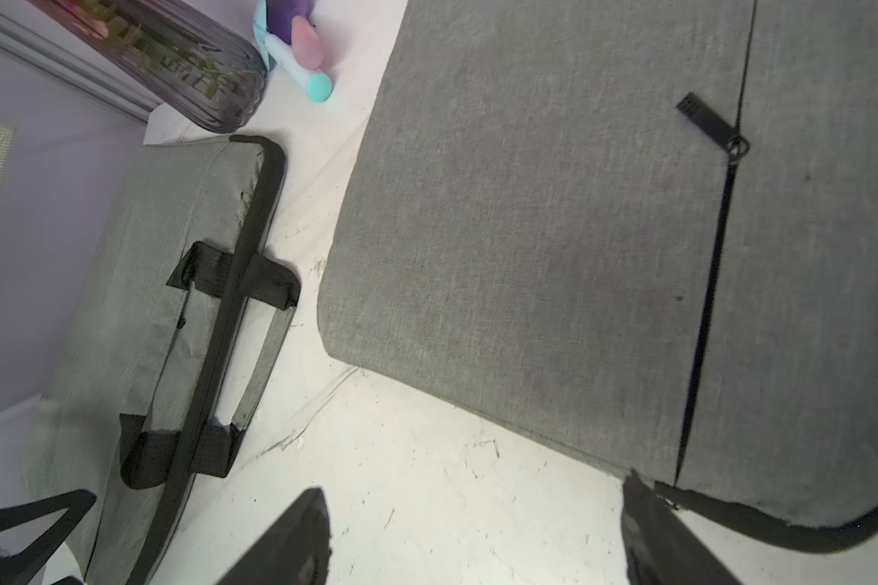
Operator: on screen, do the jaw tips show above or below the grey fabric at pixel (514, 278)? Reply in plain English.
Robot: The jaw tips appear below the grey fabric at pixel (514, 278) in the frame.
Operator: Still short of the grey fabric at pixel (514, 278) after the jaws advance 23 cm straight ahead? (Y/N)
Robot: N.
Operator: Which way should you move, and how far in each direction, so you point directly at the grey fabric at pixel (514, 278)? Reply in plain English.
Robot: I'd say 2.1 cm to the right and 0.1 cm up.
